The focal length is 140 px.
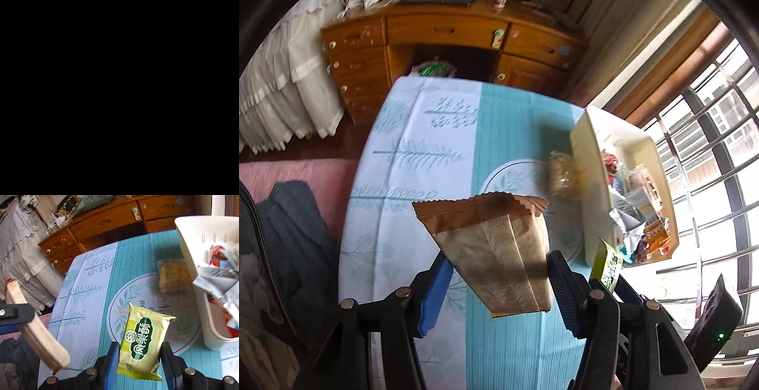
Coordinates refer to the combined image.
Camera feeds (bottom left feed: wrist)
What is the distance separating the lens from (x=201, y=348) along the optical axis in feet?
0.608

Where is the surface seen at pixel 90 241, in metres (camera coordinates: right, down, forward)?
(-0.255, -0.430, 1.085)

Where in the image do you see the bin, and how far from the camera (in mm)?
(193, 263), 200 mm

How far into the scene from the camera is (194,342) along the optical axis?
198 millimetres

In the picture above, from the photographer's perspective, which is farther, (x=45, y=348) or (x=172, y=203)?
(x=172, y=203)

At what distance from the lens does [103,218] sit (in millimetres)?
798

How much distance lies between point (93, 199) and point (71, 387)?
1.459m

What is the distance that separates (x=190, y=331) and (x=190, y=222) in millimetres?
279

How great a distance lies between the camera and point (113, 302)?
323mm

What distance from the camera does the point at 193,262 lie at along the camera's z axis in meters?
0.195

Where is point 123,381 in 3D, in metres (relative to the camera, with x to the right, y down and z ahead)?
(0.002, 0.157, 0.205)

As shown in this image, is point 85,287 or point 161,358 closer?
point 161,358

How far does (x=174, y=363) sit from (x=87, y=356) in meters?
0.233

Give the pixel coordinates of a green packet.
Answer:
[144,343]

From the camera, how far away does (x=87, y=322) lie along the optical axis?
1.045 feet

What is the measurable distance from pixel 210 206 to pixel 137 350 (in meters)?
0.690

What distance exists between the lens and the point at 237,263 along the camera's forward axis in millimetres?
200

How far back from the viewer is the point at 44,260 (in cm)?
112.2
